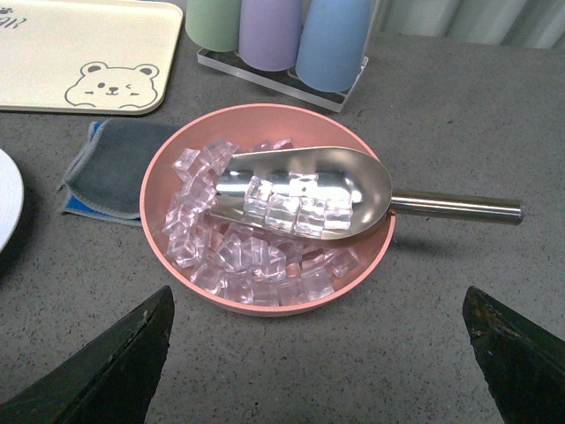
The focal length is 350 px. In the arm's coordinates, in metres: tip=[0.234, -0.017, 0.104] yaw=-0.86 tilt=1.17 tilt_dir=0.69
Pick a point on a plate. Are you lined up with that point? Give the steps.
Plate: at (11, 177)
Where the gripper would land if lowered straight down: (274, 411)
Gap right in the picture ~ -0.261 m
Gap up in the picture ~ 0.186 m
Picture right, in the arm's axes = (cos(yaw), sin(yaw)) = (cos(-0.86), sin(-0.86)) = (0.652, -0.758)
Picture up, in the arm's axes = (-sin(yaw), cos(yaw)) = (0.758, 0.652)
Move = gap right * picture right + gap up * picture up = -0.261 * (0.652, -0.758) + 0.186 * (0.758, 0.652) = (-0.029, 0.319) m
Target = tip + move = (0.234, -0.017) + (-0.029, 0.319) = (0.205, 0.302) m
Distance to move = sqrt((-0.029)**2 + 0.319**2) = 0.320 m
Lined up (within 0.02 m)? 0.320 >= 0.02, so no
